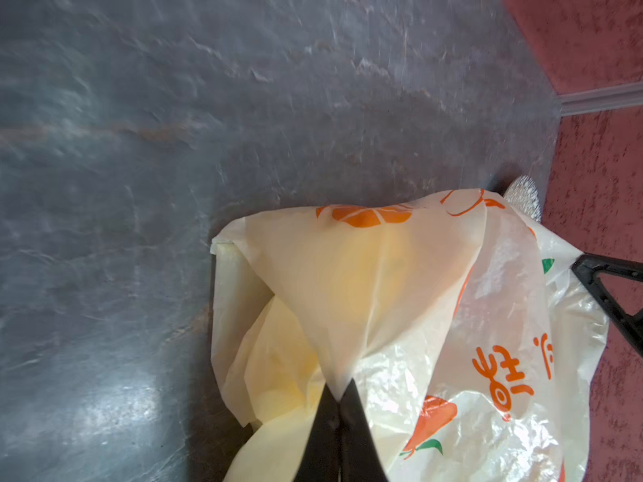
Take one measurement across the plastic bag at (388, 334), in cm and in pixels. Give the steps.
True span ≈ 29.4 cm
Opposite edges: (213, 334), (606, 334)
Apparent span = 606 − 213 = 393 px
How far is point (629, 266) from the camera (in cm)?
19.8
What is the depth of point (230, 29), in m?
0.152
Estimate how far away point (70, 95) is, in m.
0.115
